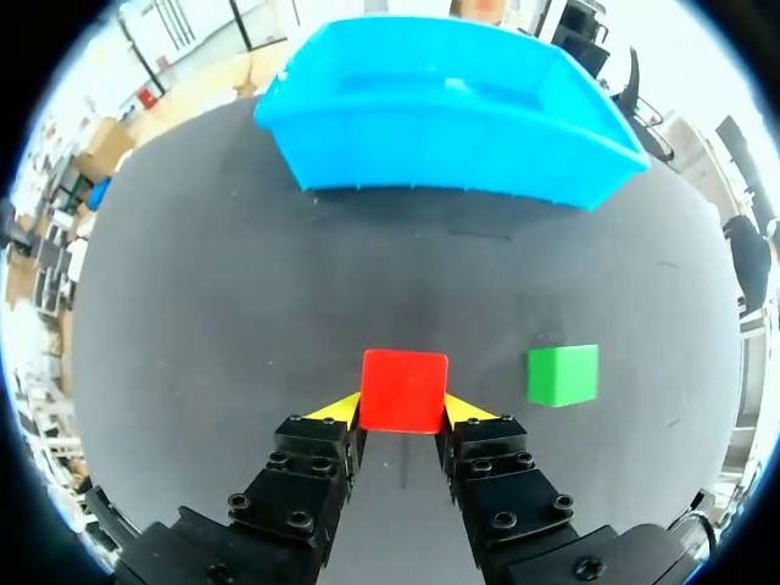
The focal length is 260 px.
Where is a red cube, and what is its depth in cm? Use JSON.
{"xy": [404, 383], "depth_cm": 9.3}
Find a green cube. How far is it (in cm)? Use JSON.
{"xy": [562, 375], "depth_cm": 10.3}
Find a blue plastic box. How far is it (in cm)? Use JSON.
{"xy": [451, 133], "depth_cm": 10.5}
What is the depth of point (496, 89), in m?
0.181
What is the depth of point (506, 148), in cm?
11.0
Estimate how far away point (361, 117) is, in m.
0.096
